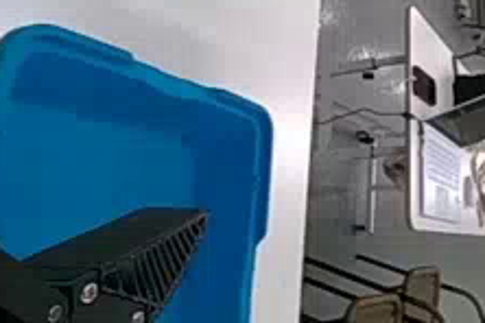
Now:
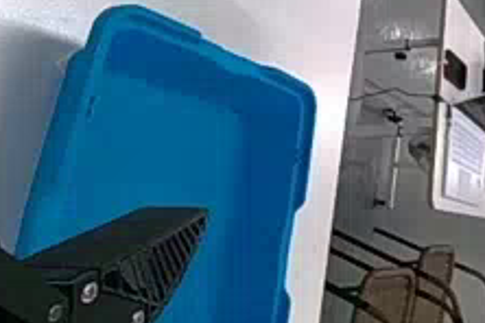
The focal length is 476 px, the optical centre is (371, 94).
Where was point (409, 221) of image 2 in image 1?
[391, 244]
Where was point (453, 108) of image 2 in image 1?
[424, 124]
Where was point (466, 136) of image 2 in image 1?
[440, 152]
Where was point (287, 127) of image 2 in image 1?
[242, 153]
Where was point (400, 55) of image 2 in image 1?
[368, 75]
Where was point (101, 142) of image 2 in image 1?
[22, 185]
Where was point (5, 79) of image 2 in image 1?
out of view
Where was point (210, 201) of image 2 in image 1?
hidden
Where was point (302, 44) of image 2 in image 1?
[257, 65]
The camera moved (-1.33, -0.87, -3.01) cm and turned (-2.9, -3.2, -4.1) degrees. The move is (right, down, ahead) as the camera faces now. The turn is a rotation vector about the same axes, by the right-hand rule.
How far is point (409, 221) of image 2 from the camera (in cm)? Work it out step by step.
In image 1: (391, 244)
Lens distortion: small
Corrected for the turn = (391, 244) rotated by (2.9, 3.2, 4.1) degrees = (407, 220)
Parallax in x = 407 − 409 = -2 px, too small to triangulate
Estimated depth ≈ 279.6 cm
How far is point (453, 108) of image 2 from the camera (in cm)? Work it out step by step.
In image 1: (424, 124)
Lens distortion: small
Corrected for the turn = (424, 124) rotated by (2.9, 3.2, 4.1) degrees = (450, 105)
Parallax in x = 450 − 453 = -3 px, too small to triangulate
Estimated depth ≈ 127.5 cm
